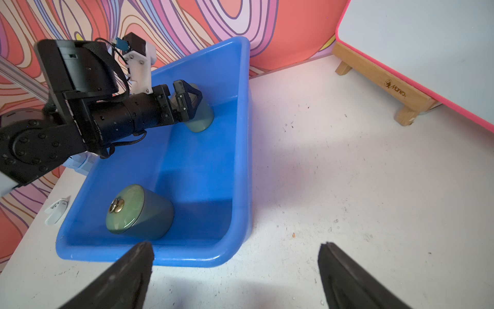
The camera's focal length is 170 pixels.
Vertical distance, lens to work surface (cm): 29
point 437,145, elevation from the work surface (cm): 0
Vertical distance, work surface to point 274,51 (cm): 3
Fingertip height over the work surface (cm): 19
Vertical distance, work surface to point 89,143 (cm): 19
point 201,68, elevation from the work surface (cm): 10
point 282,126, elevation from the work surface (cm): 0
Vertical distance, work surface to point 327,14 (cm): 7
